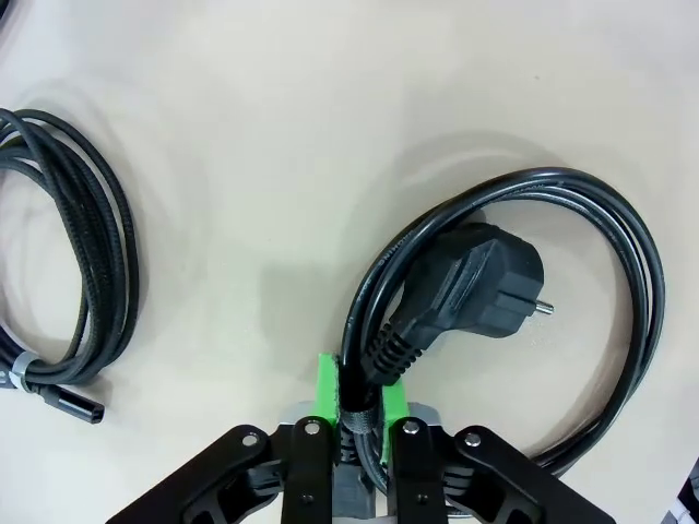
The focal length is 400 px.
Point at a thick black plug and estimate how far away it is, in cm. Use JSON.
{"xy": [476, 281], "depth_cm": 11.4}
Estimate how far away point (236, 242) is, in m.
0.148
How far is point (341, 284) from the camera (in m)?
0.151
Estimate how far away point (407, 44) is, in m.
0.126
